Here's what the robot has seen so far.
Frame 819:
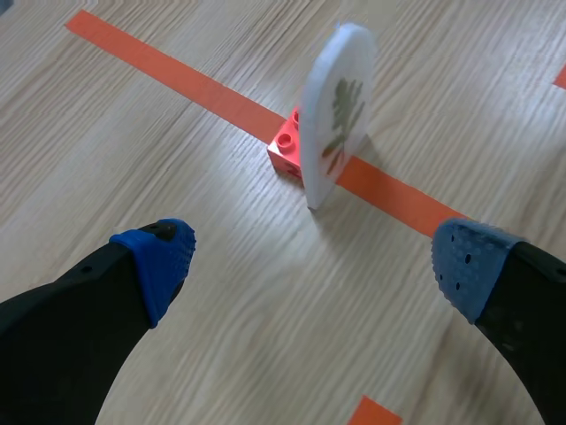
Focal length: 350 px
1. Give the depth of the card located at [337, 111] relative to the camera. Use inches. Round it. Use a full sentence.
The distance from the camera to the card located at [337, 111] is 5 inches.
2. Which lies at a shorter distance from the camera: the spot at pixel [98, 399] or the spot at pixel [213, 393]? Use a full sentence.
Between the spot at pixel [98, 399] and the spot at pixel [213, 393], the one more in the foreground is the spot at pixel [98, 399].
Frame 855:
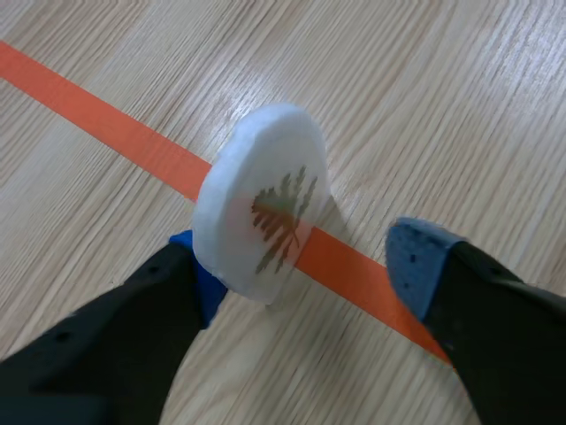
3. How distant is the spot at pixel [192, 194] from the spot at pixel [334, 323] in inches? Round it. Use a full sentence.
The spot at pixel [334, 323] and the spot at pixel [192, 194] are 4 inches apart.
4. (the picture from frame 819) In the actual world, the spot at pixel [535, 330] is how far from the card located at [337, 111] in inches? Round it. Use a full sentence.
The direct distance between the spot at pixel [535, 330] and the card located at [337, 111] works out to 4 inches.
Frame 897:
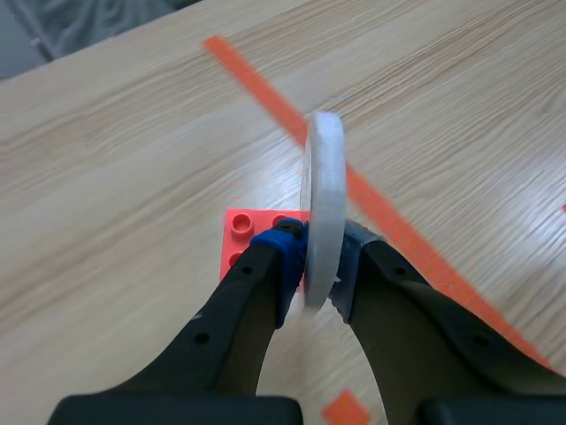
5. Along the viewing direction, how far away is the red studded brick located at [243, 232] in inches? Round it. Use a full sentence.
From the lens, the red studded brick located at [243, 232] is about 6 inches away.
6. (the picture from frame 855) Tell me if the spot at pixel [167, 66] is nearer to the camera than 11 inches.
Yes
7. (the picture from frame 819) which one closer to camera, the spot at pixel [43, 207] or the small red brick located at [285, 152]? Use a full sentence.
Between the small red brick located at [285, 152] and the spot at pixel [43, 207], the nearer to the camera turns out to be the small red brick located at [285, 152].
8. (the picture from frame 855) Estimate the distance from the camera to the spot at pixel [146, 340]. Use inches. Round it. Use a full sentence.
Measured from the camera, the spot at pixel [146, 340] is 3 inches away.
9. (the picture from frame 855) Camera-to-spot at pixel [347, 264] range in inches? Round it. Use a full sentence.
Looking through the camera, the spot at pixel [347, 264] is about 6 inches away.
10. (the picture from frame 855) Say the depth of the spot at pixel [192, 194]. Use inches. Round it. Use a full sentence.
The estimated depth of the spot at pixel [192, 194] from the camera is 7 inches.
